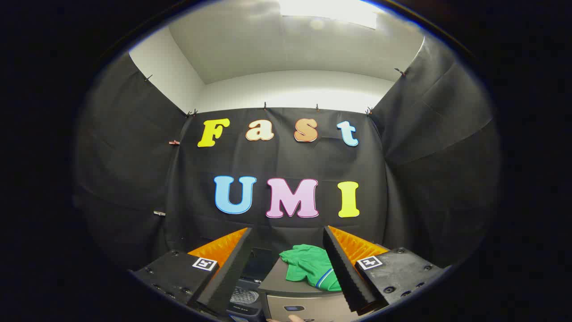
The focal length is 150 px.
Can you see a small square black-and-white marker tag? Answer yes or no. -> yes
